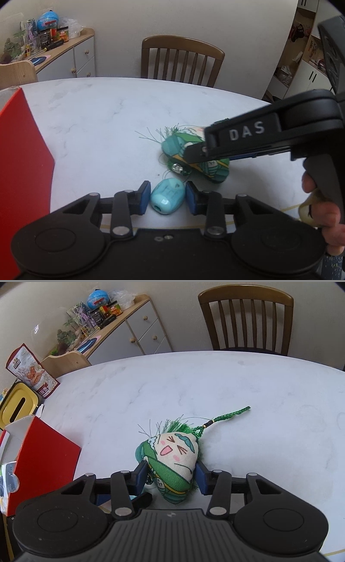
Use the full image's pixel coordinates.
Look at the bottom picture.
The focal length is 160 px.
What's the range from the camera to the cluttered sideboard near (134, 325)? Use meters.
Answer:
0.626
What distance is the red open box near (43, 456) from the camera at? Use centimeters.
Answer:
17.7
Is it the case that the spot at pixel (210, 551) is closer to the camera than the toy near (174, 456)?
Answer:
Yes
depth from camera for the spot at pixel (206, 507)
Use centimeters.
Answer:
14.8
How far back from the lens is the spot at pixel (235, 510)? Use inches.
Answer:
5.3
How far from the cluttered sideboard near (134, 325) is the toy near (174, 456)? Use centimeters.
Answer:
71.9
